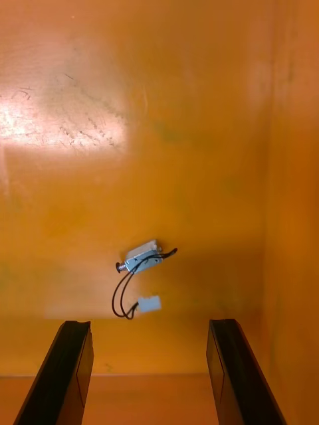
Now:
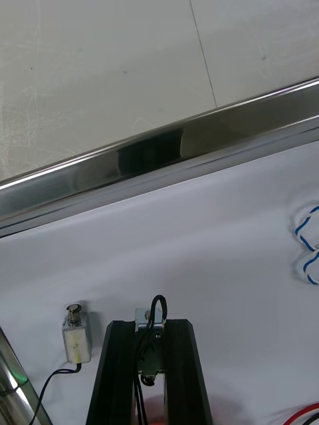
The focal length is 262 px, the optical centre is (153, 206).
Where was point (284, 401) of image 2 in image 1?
out of view
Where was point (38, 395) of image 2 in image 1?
out of view
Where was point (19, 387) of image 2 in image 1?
out of view
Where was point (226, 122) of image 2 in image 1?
out of view
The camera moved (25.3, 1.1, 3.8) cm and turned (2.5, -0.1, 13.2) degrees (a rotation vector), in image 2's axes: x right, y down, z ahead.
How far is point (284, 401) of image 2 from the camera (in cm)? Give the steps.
Match in image 1: out of view, so can't triangulate
Depth: about 14.5 cm
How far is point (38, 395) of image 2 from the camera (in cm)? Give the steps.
Match in image 1: out of view, so can't triangulate
Depth: about 14.1 cm
